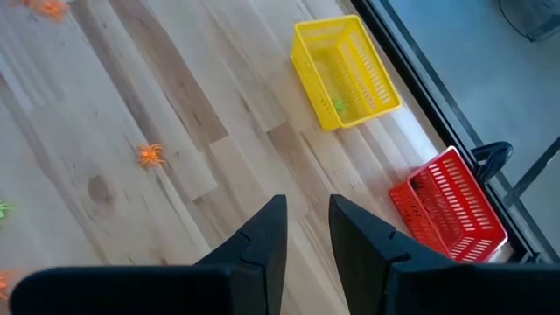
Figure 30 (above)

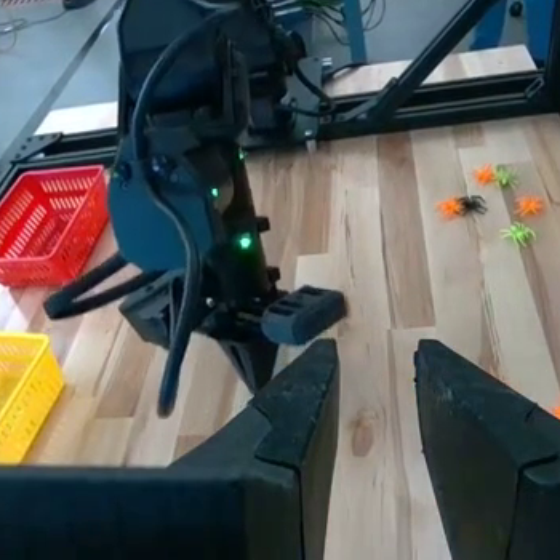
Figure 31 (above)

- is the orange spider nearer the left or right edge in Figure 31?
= right
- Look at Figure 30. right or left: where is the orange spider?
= left
